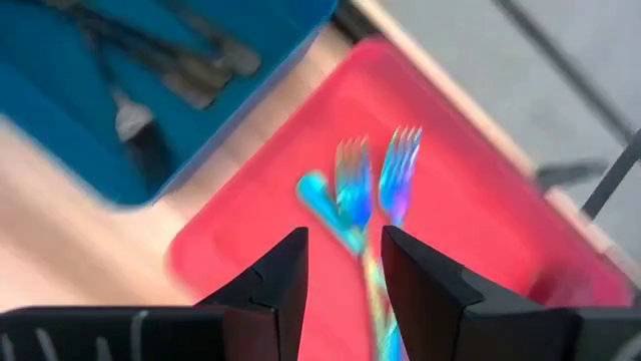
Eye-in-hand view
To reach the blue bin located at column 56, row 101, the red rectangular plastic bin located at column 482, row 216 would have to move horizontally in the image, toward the left.
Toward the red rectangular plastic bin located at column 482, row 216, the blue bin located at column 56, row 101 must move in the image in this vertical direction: down.
